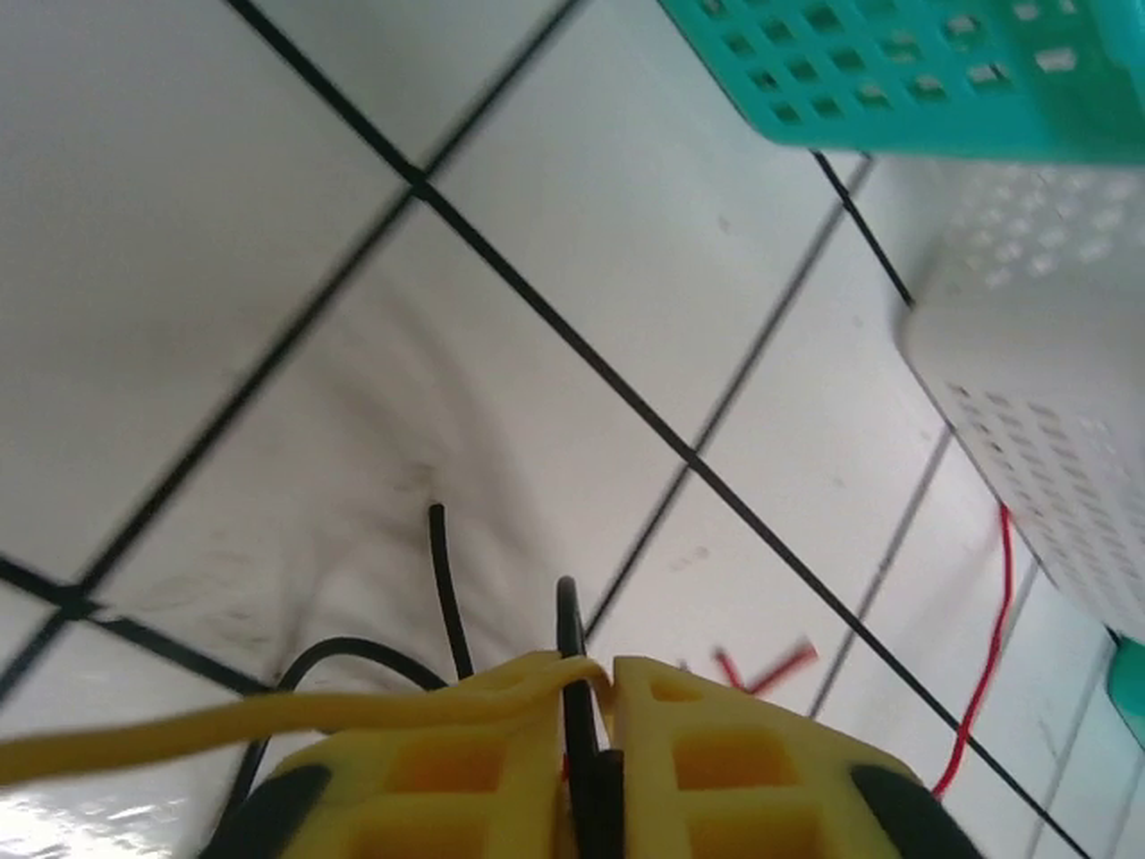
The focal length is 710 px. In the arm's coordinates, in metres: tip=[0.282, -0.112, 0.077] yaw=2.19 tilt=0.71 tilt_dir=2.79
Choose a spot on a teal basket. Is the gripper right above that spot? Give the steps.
Teal basket: at (972, 79)
Spot straight below the gripper: (393, 573)
Error right in the image ≈ 0.085 m
Error up in the image ≈ 0.095 m
Image right, in the arm's axes = (cos(yaw), sin(yaw)) = (cos(2.19), sin(2.19)) = (-0.580, 0.814)
Image up, in the arm's axes = (-sin(yaw), cos(yaw)) = (-0.814, -0.580)
Move = error right × image right + error up × image up = 0.085 × (-0.580, 0.814) + 0.095 × (-0.814, -0.580) = (-0.127, 0.014) m
Target = tip + move = (0.282, -0.112) + (-0.127, 0.014) = (0.155, -0.098) m
Length of the move = √((-0.127)² + 0.014²) = 0.128 m
Lined up (within 0.02 m)? 0.128 ≥ 0.02, so no
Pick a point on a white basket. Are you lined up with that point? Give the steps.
White basket: at (1024, 339)
Spot straight below the gripper: (393, 573)
Error right in the image ≈ 0.161 m
Error up in the image ≈ 0.051 m
Image right, in the arm's axes = (cos(yaw), sin(yaw)) = (cos(2.19), sin(2.19)) = (-0.580, 0.814)
Image up, in the arm's axes = (-sin(yaw), cos(yaw)) = (-0.814, -0.580)
Move = error right × image right + error up × image up = 0.161 × (-0.580, 0.814) + 0.051 × (-0.814, -0.580) = (-0.135, 0.101) m
Target = tip + move = (0.282, -0.112) + (-0.135, 0.101) = (0.147, -0.011) m
Length of the move = √((-0.135)² + 0.101²) = 0.169 m
Lined up (within 0.02 m)? 0.169 ≥ 0.02, so no
